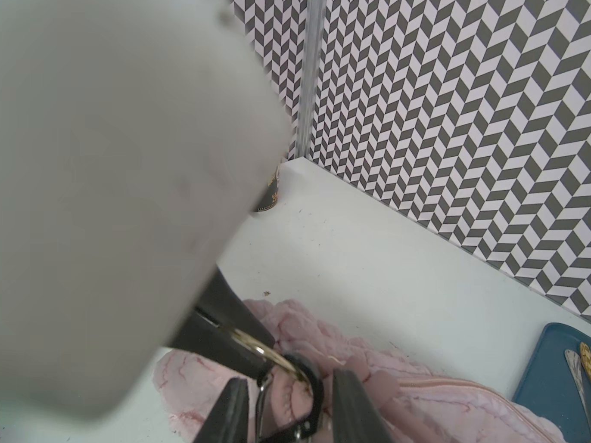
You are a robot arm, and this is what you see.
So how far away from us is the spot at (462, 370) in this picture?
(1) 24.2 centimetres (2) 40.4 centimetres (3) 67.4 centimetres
2
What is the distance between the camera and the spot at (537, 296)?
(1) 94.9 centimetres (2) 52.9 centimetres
2
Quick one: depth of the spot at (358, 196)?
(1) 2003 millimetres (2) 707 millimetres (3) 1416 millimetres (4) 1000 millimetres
2
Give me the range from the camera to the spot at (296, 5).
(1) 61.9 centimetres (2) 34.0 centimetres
1
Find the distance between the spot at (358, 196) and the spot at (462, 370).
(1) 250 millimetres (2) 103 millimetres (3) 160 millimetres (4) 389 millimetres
4
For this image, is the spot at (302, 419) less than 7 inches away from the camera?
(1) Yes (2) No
1
